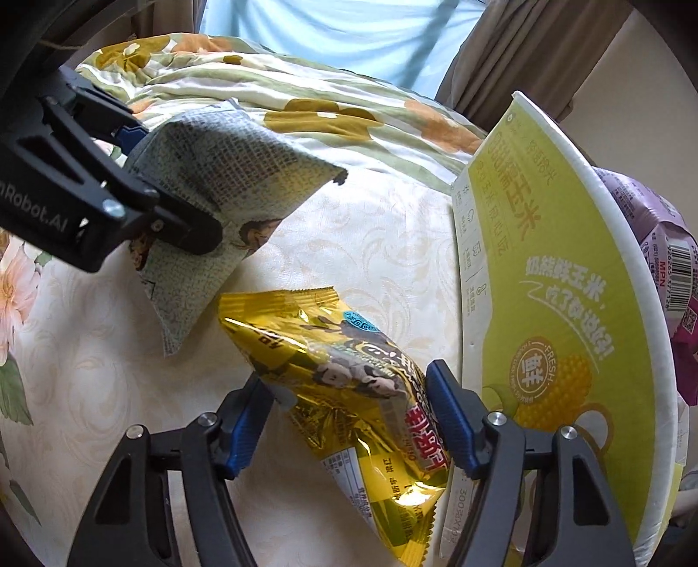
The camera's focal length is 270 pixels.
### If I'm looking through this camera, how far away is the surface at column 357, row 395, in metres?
0.080m

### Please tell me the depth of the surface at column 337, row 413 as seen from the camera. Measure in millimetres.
85mm

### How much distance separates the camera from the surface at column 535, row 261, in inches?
4.1in

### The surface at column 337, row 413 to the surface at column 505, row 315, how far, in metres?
0.097m

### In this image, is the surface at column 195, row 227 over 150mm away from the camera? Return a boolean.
false

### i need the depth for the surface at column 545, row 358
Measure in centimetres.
8.6cm

